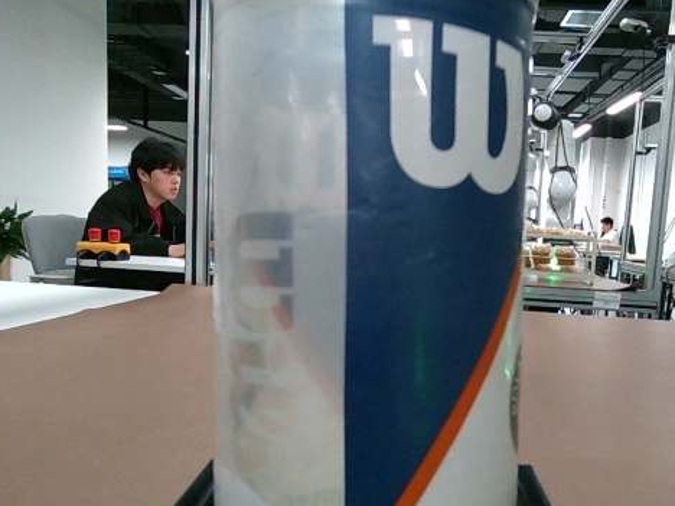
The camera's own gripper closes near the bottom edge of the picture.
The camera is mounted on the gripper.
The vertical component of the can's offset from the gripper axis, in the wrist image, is 69 millimeters up.
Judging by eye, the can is 97 millimeters from the camera.
